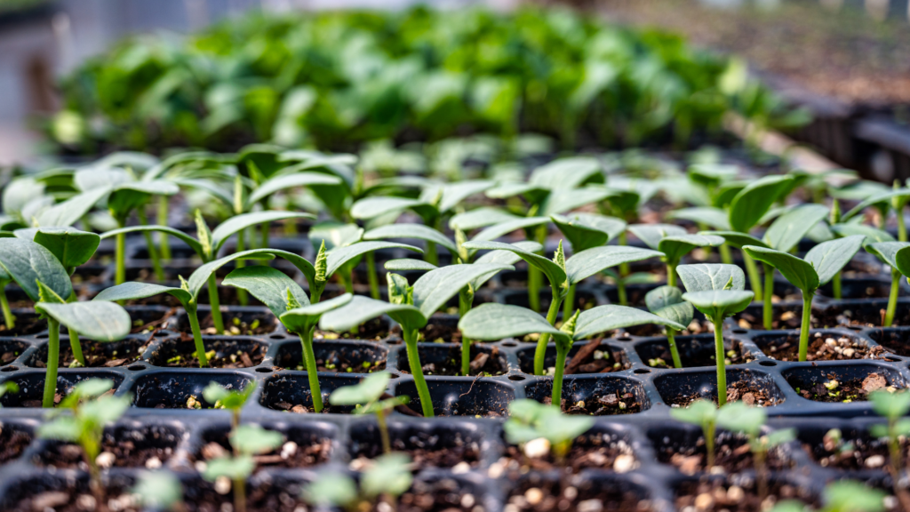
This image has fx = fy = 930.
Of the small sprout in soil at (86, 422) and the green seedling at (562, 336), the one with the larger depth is the green seedling.
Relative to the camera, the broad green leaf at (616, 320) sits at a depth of 33 cm.
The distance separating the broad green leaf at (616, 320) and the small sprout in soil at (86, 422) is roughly 18 cm.
